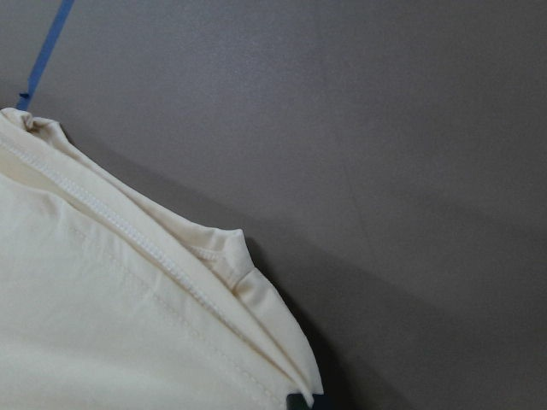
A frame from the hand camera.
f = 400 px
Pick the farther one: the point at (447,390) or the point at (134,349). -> The point at (134,349) is deeper.
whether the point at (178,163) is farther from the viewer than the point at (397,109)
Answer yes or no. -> Yes
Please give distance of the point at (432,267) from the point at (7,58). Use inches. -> 12.0 inches
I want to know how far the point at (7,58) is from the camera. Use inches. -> 10.8 inches from the camera.
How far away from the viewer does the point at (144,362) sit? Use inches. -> Estimated at 7.6 inches.
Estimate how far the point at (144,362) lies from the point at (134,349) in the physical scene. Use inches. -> About 0.3 inches.
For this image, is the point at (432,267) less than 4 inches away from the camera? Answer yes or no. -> No
